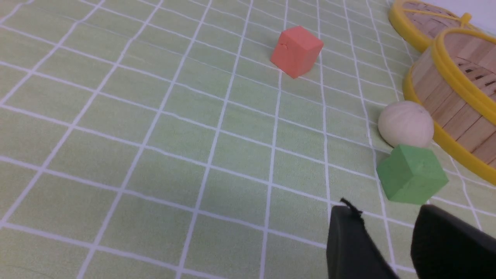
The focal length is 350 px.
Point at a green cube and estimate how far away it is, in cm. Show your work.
Position in the image: (412, 175)
Edge pixels: (386, 195), (434, 154)
Span in the image = sqrt((434 - 386)^2 + (195 - 154)^2) = 63 px
Physical span: about 5.2 cm
Depth = focal length * physical span / span in the image = 350 * 5.2 / 63 = 28.9 cm
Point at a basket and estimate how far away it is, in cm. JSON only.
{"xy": [450, 80], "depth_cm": 35.3}
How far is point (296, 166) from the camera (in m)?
0.28
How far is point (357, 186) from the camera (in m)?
0.29
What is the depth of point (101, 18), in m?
0.33
